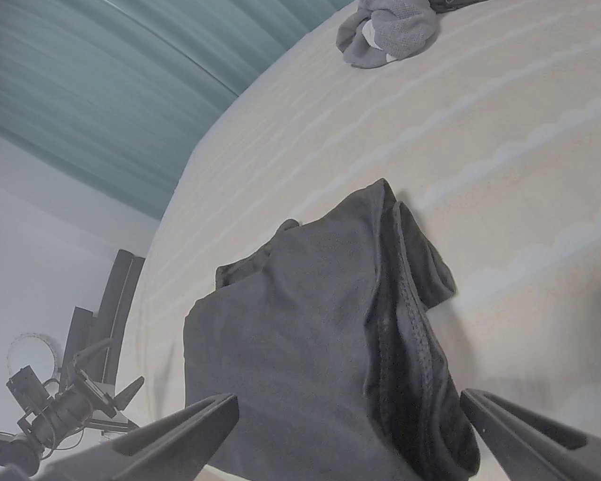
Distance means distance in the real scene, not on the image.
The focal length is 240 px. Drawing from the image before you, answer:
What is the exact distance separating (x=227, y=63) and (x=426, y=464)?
1825 millimetres

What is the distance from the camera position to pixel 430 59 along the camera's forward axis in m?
0.233

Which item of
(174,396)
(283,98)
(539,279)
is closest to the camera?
(539,279)

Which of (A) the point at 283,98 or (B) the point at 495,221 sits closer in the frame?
(B) the point at 495,221

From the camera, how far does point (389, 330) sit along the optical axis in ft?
0.401

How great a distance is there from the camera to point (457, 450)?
2.89 inches

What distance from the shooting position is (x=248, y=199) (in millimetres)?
387

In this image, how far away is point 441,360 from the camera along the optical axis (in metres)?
0.097

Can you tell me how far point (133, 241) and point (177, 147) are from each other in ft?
3.470

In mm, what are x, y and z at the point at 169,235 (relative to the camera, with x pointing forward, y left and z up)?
(778, 430, 26)

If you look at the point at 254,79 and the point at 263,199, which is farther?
the point at 254,79

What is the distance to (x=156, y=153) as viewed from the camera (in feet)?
6.126

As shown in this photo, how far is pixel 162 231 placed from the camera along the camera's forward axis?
0.946m

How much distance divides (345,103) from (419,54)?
119mm

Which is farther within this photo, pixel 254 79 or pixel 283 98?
pixel 254 79

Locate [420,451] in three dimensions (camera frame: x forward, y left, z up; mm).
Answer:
(83, -55, -102)

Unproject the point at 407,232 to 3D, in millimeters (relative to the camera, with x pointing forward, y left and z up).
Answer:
(145, -67, 6)

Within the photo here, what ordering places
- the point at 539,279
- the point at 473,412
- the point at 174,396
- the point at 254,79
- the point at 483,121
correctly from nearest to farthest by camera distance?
the point at 473,412 < the point at 539,279 < the point at 483,121 < the point at 174,396 < the point at 254,79

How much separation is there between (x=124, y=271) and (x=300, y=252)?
2561 millimetres

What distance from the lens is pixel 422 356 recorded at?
4.08 inches

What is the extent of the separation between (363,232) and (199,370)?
0.235m

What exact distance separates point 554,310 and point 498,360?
0.038 meters

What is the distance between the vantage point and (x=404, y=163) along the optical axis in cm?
18.9
